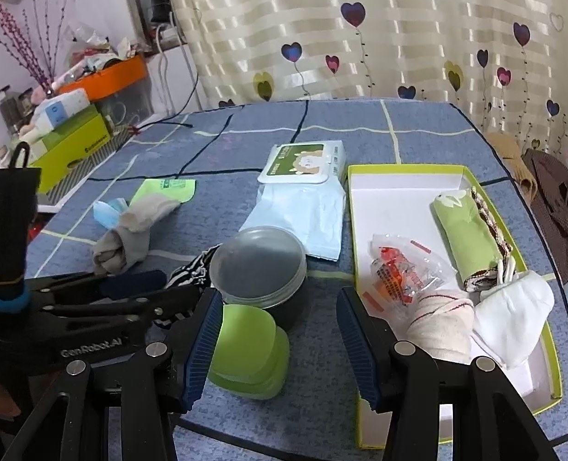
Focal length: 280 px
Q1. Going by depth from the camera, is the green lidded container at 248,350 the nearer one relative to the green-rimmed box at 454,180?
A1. Yes

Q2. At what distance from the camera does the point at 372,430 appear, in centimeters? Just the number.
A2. 14.2

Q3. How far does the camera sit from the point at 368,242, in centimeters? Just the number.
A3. 26.8

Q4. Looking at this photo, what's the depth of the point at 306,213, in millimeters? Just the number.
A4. 235

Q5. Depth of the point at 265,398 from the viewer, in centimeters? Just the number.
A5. 17.0

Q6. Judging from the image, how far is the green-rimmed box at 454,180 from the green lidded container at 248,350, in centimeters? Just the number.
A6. 30.2

